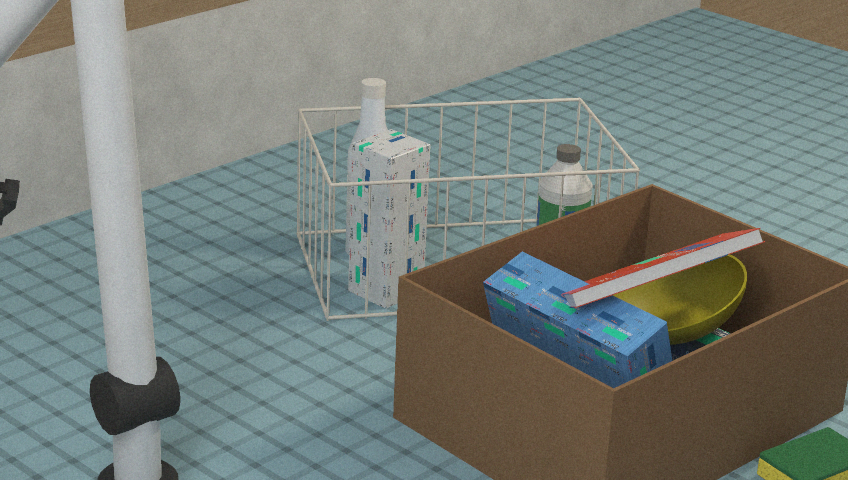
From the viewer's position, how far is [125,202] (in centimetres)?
155.9

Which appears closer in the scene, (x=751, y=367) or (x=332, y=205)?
(x=751, y=367)

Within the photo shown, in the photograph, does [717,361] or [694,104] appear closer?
[717,361]

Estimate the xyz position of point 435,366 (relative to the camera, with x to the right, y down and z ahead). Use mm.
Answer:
(12, 131, 1790)

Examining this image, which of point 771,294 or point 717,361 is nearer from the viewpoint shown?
point 717,361

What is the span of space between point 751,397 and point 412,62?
1090 millimetres

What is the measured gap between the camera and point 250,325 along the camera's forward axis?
204.5cm

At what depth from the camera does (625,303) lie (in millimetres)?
1772

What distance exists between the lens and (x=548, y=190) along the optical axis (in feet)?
7.110

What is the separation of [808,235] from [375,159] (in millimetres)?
660

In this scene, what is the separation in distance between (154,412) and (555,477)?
393mm

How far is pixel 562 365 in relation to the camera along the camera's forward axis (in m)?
1.643

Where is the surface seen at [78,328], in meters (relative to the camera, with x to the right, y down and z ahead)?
(-0.403, 0.103, 2.021)

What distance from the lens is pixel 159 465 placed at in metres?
1.675

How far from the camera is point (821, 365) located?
6.075 feet

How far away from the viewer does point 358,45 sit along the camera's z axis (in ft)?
8.546

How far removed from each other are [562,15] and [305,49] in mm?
601
